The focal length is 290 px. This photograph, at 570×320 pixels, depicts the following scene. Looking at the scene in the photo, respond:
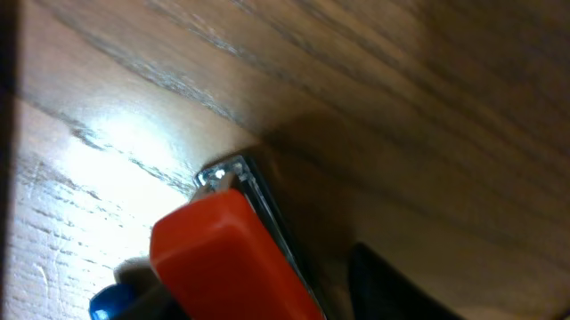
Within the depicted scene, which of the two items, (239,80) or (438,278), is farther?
(438,278)

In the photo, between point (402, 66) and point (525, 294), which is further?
point (525, 294)

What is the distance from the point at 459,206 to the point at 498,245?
2.4 cm

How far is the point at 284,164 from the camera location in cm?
9.0

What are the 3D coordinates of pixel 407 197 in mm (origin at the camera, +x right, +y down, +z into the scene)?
(41, 13, 95)

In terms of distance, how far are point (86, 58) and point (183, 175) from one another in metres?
0.04

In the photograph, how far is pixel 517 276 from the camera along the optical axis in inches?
4.26

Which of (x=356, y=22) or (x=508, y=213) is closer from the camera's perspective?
(x=356, y=22)

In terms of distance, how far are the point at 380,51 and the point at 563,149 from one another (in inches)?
2.76

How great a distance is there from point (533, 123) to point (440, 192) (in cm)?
3.5

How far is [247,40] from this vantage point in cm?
7.8

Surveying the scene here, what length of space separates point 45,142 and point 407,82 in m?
0.11

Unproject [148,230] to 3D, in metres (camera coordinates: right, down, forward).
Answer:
(-0.044, 0.024, 0.095)

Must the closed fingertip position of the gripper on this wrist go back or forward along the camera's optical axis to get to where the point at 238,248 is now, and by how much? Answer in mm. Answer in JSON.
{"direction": "back", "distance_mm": 42}

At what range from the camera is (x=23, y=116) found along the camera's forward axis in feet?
0.27

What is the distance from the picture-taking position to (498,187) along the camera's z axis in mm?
96

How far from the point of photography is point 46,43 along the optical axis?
7.6 centimetres

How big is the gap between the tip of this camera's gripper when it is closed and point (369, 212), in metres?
0.03

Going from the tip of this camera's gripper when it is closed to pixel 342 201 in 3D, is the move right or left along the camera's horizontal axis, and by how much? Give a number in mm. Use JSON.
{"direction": "right", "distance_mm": 20}

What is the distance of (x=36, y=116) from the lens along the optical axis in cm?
8.2

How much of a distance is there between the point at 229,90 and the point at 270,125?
0.61 inches

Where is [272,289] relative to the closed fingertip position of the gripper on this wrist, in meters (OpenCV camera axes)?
(-0.002, -0.010, -0.039)

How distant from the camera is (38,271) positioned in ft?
0.32

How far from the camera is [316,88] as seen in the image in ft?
0.27

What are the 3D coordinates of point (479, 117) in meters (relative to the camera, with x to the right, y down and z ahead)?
(0.061, -0.013, 0.088)
